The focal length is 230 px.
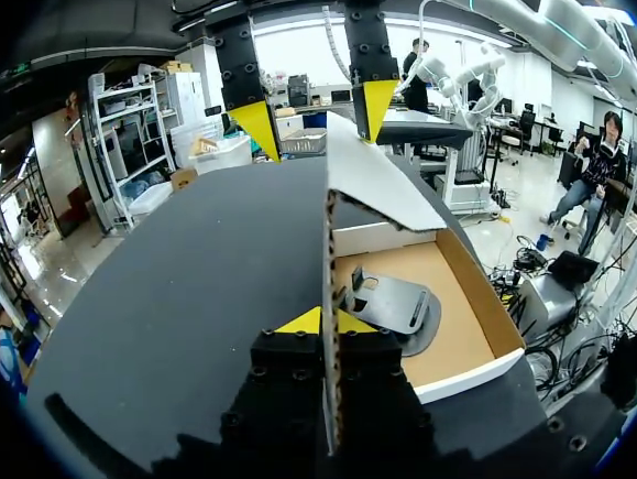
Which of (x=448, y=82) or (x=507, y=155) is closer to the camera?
(x=448, y=82)

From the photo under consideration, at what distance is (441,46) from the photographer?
2797 millimetres

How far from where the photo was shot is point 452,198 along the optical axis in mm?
1506

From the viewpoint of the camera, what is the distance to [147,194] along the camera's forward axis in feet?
5.371

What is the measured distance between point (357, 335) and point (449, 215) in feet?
1.064

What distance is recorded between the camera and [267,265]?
0.933 ft

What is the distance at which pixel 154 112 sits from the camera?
8.620 feet

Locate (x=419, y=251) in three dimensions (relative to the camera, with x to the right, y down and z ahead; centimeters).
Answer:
(11.7, 1.5, 25.2)

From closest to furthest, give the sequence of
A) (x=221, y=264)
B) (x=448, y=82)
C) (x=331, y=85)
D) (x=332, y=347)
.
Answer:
1. (x=332, y=347)
2. (x=221, y=264)
3. (x=448, y=82)
4. (x=331, y=85)

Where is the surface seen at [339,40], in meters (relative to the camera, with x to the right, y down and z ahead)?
(0.352, -3.777, 3.201)

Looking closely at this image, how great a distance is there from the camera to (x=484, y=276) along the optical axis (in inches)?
6.54

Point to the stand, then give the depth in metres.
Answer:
(395, 304), 0.179 metres

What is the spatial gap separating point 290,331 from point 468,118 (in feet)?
6.276

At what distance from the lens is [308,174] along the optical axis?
538 mm

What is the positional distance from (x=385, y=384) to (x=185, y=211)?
52.4 cm

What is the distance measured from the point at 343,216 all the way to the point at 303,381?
12.16 inches

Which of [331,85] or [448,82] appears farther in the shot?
[331,85]

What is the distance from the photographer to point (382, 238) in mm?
256
